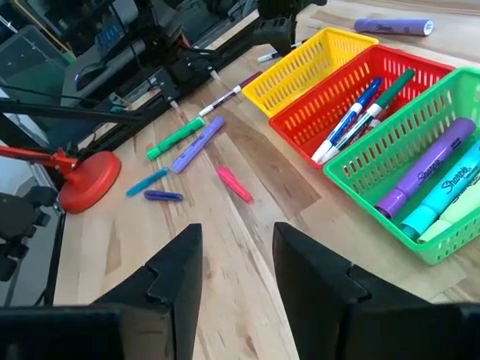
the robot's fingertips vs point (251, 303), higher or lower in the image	higher
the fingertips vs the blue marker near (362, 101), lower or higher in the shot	lower
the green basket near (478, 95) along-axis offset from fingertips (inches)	7
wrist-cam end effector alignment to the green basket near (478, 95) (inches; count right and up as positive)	[9, 1]
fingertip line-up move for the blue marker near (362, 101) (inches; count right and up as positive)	[6, 0]
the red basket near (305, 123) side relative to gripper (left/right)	right
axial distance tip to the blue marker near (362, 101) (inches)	11
